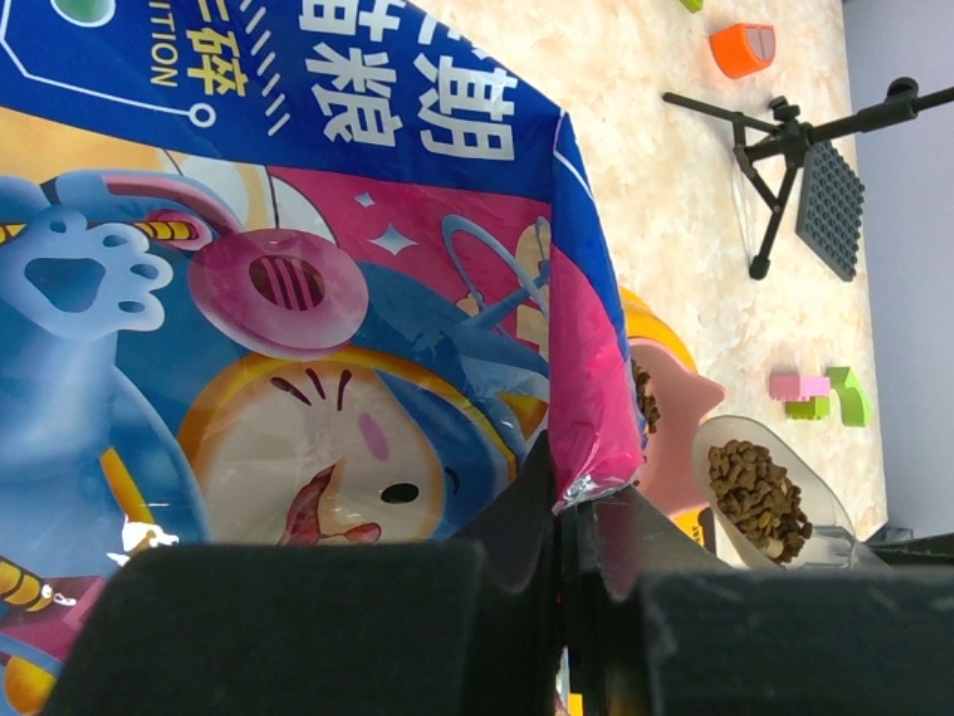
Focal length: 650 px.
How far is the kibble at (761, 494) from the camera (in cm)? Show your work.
Actual size ≈ 3.7 cm
Opposite edges: (731, 521), (786, 473)
Apparent size = √((786 - 731)² + (521 - 473)²) = 73 px
Distance = focal length · actual size / apparent size = 650 · 3.7 / 73 = 32.9 cm
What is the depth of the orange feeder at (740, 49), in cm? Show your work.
Actual size ≈ 5.9 cm
Opposite edges: (716, 59), (775, 36)
Apparent size = √((775 - 716)² + (59 - 36)²) = 63 px
Distance = focal length · actual size / apparent size = 650 · 5.9 / 63 = 60.9 cm
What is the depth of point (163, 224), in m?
0.152
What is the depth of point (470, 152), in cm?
14.8
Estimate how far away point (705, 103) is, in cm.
56.9
